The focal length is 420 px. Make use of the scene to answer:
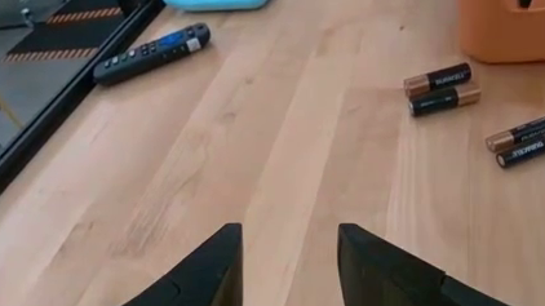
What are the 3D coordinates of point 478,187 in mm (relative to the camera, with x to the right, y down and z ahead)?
(126, 22, 258)

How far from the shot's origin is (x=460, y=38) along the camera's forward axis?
0.34 meters

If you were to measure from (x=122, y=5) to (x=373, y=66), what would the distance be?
1.446 ft

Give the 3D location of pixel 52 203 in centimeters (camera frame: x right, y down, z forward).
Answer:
(-19.3, 4.4, 35.7)

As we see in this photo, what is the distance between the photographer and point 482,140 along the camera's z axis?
28.4 cm

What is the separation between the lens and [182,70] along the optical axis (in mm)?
462

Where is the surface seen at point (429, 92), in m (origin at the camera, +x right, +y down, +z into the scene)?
(0.117, -0.045, 0.320)

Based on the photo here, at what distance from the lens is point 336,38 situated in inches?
16.74

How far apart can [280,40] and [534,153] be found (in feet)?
0.89

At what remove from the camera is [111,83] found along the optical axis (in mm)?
476

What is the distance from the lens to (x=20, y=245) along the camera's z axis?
32.8cm

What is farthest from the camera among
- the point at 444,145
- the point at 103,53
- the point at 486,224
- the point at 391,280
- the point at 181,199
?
the point at 103,53

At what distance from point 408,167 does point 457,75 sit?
89mm

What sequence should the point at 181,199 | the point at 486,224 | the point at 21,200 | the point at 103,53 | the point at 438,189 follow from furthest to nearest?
1. the point at 103,53
2. the point at 21,200
3. the point at 181,199
4. the point at 438,189
5. the point at 486,224

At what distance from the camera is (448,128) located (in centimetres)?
30.0

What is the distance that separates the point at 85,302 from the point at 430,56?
1.085 feet

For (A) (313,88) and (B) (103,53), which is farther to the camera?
(B) (103,53)

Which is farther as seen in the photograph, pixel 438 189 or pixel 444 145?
pixel 444 145

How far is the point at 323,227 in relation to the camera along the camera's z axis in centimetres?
26.7

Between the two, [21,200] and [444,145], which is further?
[21,200]

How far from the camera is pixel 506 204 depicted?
245 mm

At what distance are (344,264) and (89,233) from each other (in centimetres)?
27.3

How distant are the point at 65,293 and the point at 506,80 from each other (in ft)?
1.17
